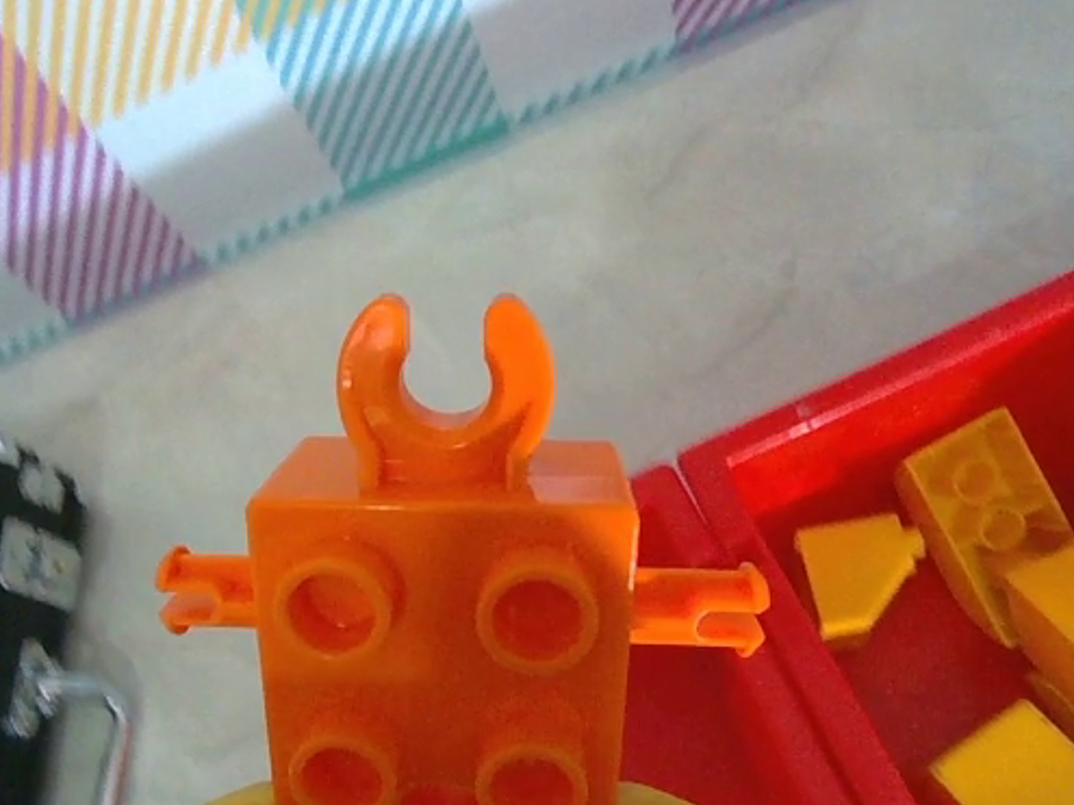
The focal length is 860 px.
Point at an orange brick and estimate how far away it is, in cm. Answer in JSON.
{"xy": [441, 645], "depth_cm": 7.3}
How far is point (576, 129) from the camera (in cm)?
39.0
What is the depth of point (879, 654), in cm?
26.5
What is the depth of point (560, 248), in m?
0.37
